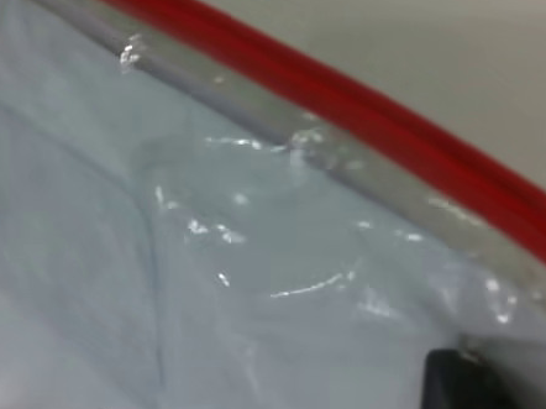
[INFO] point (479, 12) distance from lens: 26 cm
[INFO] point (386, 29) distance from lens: 27 cm
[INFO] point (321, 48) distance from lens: 28 cm
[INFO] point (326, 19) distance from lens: 28 cm
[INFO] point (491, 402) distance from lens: 11 cm
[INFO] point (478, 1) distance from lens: 26 cm
